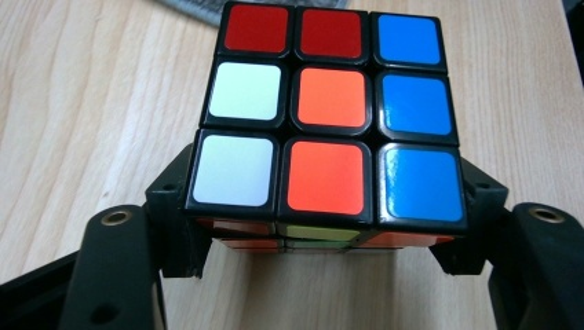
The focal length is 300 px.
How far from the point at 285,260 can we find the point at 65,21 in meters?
0.156

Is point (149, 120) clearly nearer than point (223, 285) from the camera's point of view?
No

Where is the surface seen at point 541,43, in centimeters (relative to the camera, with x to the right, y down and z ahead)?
(12.5, -6.0, 14.7)

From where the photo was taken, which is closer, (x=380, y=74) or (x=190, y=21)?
(x=380, y=74)

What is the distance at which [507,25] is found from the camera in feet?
0.496

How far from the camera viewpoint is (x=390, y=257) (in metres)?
0.108

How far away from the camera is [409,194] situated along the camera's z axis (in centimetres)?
6.1

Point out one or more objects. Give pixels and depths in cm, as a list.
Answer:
- cube (329, 117): 6.7 cm

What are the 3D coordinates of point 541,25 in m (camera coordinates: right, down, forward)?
(0.129, -0.071, 0.152)

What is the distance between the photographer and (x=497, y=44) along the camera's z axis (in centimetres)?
14.6

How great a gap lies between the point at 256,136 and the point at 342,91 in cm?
2.3

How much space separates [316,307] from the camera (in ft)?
0.332

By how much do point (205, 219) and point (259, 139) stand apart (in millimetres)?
21

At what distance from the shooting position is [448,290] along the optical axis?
10.4cm

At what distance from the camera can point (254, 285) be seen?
0.338 feet

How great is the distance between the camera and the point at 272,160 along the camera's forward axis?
0.210 feet

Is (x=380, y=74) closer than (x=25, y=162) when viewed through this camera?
Yes

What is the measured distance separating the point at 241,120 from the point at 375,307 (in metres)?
0.079
